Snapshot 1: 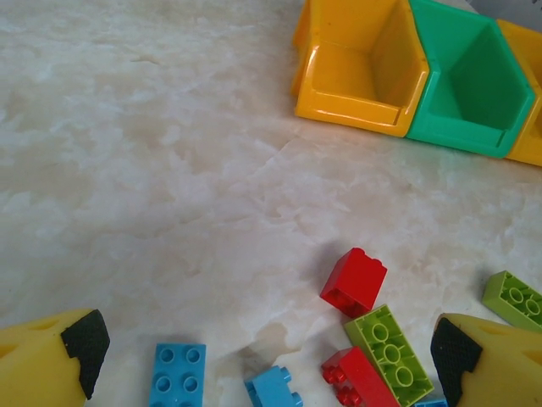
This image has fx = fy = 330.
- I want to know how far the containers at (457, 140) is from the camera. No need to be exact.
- 36 centimetres
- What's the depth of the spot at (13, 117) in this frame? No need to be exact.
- 29 centimetres
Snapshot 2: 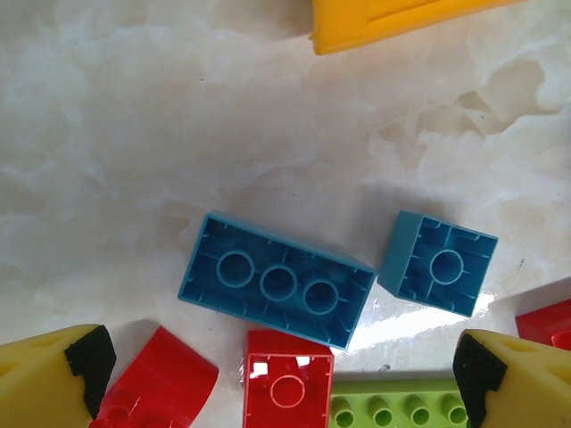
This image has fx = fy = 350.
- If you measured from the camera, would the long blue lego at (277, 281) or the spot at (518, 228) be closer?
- the long blue lego at (277, 281)
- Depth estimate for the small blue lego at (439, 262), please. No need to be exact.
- 14 centimetres
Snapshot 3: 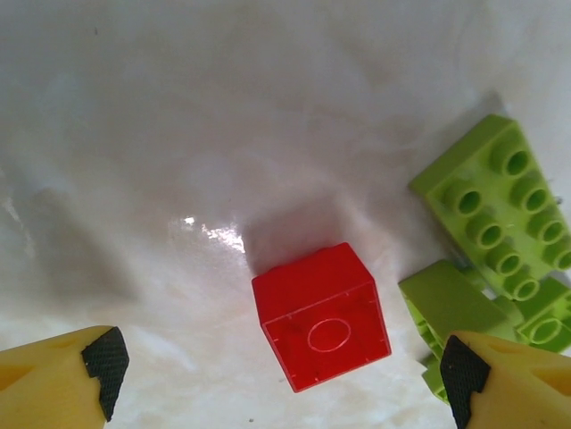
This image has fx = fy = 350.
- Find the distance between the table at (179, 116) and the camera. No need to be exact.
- 9 centimetres
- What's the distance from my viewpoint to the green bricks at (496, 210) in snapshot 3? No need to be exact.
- 11 centimetres
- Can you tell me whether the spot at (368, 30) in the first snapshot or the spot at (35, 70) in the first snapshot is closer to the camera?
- the spot at (35, 70) in the first snapshot
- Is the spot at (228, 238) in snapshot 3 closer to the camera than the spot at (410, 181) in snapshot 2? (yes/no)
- yes
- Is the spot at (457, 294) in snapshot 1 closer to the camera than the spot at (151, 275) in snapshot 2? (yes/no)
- no
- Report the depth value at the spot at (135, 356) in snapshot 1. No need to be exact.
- 22 centimetres
